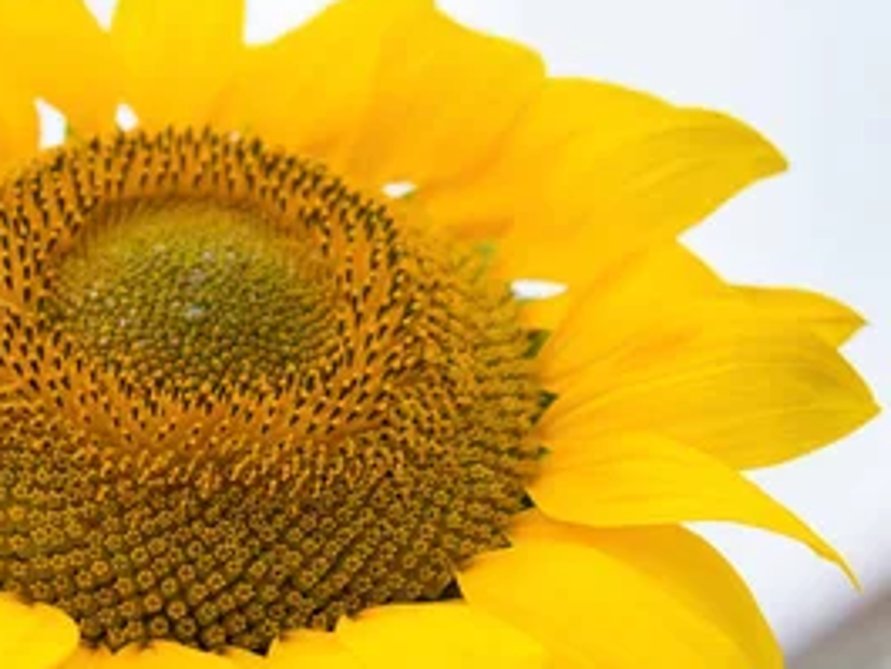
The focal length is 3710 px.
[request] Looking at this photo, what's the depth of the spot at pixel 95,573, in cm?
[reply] Depth: 49.3 centimeters.
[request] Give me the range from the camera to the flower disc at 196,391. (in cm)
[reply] The camera is 51.9 centimeters from the flower disc at 196,391.
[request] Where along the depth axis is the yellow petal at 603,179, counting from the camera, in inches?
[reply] Estimated at 22.1 inches.
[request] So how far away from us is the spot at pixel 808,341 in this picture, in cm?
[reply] Roughly 52.3 centimeters from the viewpoint.
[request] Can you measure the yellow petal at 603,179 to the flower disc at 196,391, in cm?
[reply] Best guess: 8.1 centimeters.
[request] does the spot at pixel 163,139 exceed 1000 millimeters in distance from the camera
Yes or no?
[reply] no
